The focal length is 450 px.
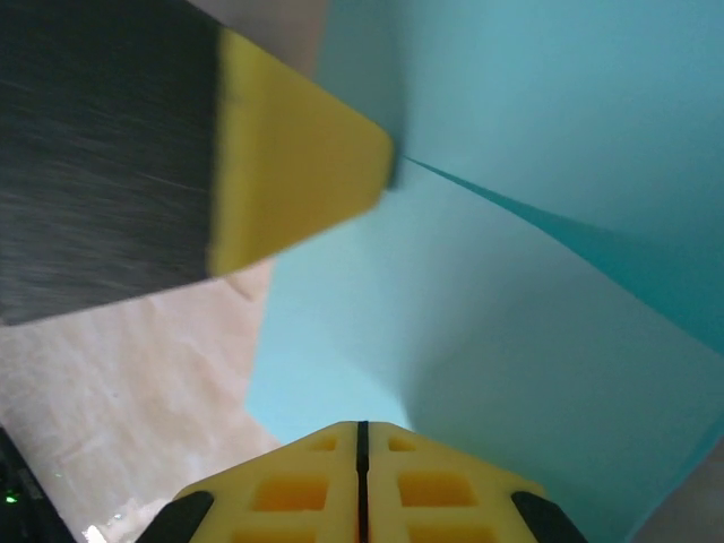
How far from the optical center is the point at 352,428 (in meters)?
0.085

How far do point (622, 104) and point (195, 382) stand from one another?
0.157 meters

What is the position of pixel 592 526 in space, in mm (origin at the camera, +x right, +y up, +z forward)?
(42, -46, 81)

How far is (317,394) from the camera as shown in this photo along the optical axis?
4.85 inches

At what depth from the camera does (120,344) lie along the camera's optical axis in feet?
0.671

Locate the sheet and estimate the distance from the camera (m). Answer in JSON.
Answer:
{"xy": [543, 284], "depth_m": 0.079}

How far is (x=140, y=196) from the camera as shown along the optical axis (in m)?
0.063

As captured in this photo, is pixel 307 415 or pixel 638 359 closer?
pixel 638 359

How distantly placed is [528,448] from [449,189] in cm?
5.3

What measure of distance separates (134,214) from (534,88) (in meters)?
0.066

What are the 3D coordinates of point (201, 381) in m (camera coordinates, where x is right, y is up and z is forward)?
(-0.059, -0.039, 0.163)

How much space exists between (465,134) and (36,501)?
1.494ft

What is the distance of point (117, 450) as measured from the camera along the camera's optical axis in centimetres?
23.6

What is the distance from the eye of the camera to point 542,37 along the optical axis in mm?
71

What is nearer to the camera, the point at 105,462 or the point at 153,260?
the point at 153,260

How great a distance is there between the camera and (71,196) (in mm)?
61

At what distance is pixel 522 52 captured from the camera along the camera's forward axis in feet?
0.241

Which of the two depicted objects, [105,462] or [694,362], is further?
[105,462]
